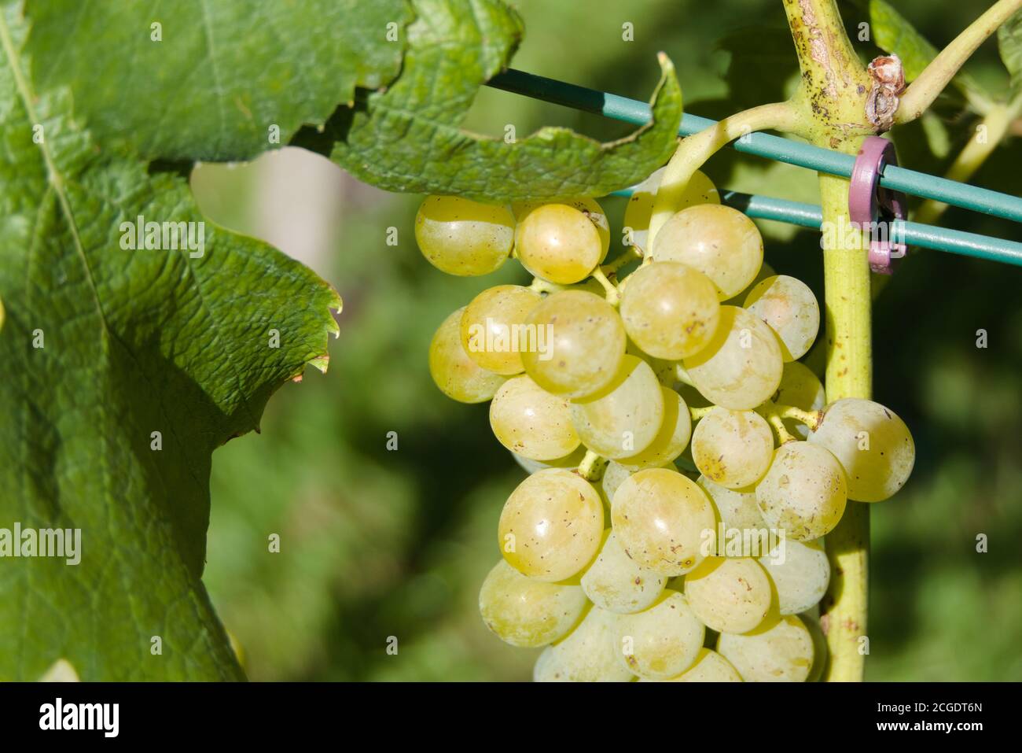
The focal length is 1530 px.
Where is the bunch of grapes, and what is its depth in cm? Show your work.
Position in the image: (632, 447)
Endpoints: (554, 206), (759, 677)
Span in pixels = sqrt((759 - 554)**2 + (677 - 206)**2) = 514 px
Real span ~ 7.9 cm
Depth = focal length * real span / span in pixels = 1530 * 7.9 / 514 = 23.5 cm
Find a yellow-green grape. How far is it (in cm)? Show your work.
Position in the image: (551, 525)
Endpoints: (527, 574), (576, 474)
Span in pixels = sqrt((576 - 527)**2 + (574 - 474)**2) = 111 px
Real span ~ 1.7 cm
Depth = focal length * real span / span in pixels = 1530 * 1.7 / 111 = 23.4 cm
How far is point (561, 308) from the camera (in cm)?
22.1
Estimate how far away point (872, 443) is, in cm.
23.2
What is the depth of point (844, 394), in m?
0.239
